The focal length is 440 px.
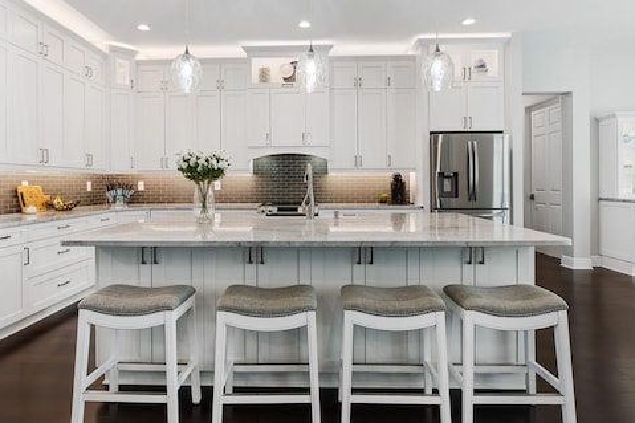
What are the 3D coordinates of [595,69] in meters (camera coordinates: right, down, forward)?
(3.70, -1.90, 5.90)

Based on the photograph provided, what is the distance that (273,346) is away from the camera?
8.07ft

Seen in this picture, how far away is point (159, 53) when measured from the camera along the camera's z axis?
5.51 meters

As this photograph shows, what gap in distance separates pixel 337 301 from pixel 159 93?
4.21 meters

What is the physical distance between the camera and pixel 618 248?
568 cm

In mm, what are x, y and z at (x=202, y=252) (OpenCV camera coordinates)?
(-652, 228, 2470)

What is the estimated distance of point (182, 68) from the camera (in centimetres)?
282

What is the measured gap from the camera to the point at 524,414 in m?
2.33

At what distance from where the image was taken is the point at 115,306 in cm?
195

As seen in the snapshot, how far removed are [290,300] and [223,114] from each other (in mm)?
3989

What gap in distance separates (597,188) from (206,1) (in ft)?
18.0

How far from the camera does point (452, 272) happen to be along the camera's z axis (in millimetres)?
2495

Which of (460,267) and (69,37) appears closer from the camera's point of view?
(460,267)

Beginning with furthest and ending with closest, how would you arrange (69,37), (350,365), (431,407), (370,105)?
(370,105)
(69,37)
(431,407)
(350,365)

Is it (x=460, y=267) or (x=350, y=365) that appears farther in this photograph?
(x=460, y=267)

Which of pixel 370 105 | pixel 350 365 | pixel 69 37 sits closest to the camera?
pixel 350 365

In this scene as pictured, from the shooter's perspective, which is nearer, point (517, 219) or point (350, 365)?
point (350, 365)

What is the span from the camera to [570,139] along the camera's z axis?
18.7ft

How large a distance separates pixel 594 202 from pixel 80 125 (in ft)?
21.4

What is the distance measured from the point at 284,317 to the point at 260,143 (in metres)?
3.66

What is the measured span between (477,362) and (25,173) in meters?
4.42

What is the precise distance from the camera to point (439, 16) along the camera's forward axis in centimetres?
437

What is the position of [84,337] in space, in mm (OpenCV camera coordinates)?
(-1037, 556, 1946)
